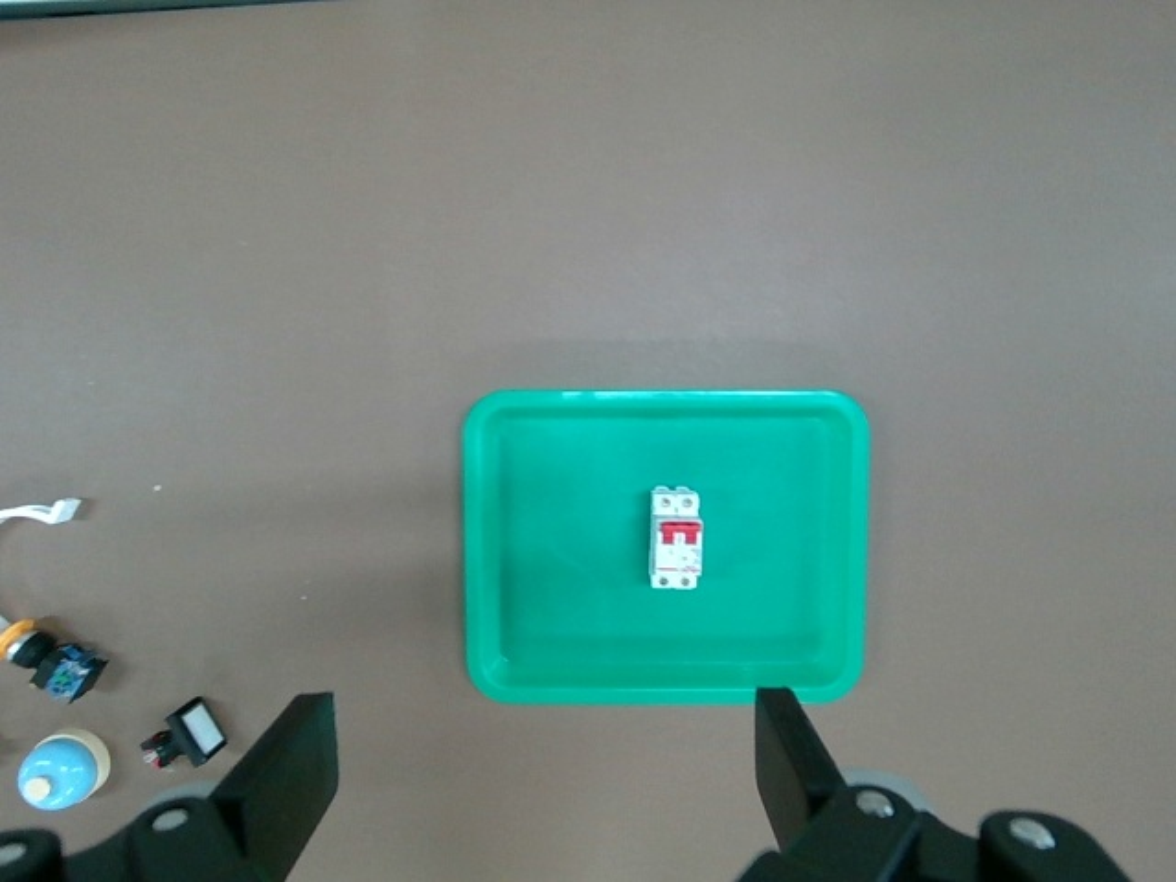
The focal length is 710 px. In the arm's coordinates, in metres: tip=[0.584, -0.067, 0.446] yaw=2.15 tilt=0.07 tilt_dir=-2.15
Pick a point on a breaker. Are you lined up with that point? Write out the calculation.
Breaker: pixel (675, 537)
Where the gripper would land: (589, 484)
Offset right in the picture ≈ 0.067 m
Offset up in the picture ≈ -0.034 m
Picture right, in the arm's axes = (cos(yaw), sin(yaw)) = (cos(2.15), sin(2.15)) = (-0.547, 0.837)
Picture up, in the arm's axes = (-sin(yaw), cos(yaw)) = (-0.837, -0.547)
Move = offset right · picture right + offset up · picture up = 0.067 · (-0.547, 0.837) + (-0.034) · (-0.837, -0.547) = (-0.008, 0.075) m
Goal = tip + move = (0.584, -0.067) + (-0.008, 0.075) = (0.576, 0.008) m
Distance to move = √((-0.008)² + 0.075²) = 0.075 m
Lined up (within 0.02 m)? 0.075 ≥ 0.02, so no
